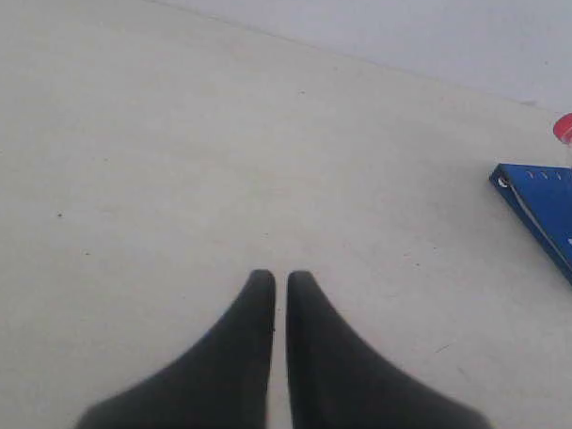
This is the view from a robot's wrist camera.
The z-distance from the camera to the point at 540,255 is 16.7 inches.
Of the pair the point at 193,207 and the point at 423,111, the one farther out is the point at 423,111.
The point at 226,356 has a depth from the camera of 3.0 inches.
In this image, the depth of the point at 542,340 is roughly 13.7 inches.
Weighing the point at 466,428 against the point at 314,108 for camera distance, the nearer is the point at 466,428.
